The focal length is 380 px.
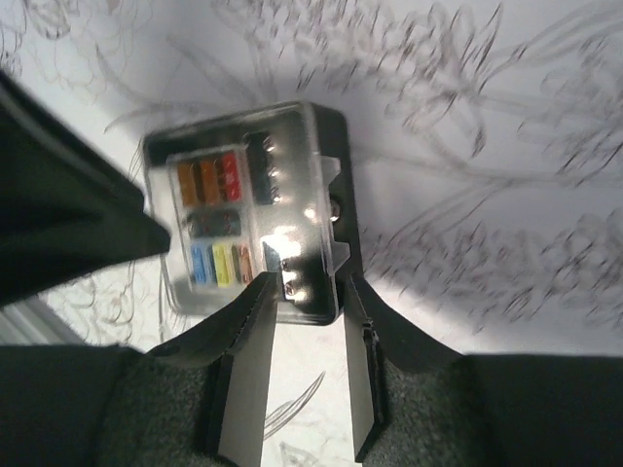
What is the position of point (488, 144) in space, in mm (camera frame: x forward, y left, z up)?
(142, -65, 34)

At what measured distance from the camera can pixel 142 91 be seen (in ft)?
0.690

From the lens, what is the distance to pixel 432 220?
0.513 ft

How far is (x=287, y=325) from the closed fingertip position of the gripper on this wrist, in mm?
58

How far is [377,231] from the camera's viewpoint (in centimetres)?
16.7

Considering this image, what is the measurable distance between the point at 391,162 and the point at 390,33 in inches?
1.98

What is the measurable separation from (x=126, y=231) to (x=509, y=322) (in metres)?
0.156

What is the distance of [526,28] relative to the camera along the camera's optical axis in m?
0.130

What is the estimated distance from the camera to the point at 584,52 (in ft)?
0.410

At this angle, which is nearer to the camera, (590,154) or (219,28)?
(590,154)

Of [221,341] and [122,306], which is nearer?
[221,341]

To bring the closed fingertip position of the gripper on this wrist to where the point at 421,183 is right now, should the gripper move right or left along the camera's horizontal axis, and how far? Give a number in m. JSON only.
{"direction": "right", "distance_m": 0.049}

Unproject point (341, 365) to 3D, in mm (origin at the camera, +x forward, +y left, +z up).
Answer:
(189, -13, -64)

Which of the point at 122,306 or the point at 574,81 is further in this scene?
the point at 122,306

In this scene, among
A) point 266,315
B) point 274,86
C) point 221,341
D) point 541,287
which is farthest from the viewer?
point 274,86

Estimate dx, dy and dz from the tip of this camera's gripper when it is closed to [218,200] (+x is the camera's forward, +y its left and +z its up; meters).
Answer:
(0.006, 0.033, 0.032)

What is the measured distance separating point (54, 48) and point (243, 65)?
14.3cm

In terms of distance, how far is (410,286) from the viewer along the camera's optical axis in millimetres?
166

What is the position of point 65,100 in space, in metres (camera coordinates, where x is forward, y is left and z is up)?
(0.239, 0.158, 0.085)

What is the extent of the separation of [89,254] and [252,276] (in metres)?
0.062

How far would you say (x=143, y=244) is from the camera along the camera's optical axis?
0.523ft

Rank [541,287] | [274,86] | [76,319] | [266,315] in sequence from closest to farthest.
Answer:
[266,315] → [541,287] → [274,86] → [76,319]

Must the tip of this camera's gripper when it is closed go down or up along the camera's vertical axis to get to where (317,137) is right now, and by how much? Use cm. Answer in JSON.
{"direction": "up", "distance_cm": 5.2}

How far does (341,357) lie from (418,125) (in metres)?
0.114

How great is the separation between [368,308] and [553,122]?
9.6 cm

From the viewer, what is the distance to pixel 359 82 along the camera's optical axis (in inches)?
6.24

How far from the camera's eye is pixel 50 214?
0.128 metres
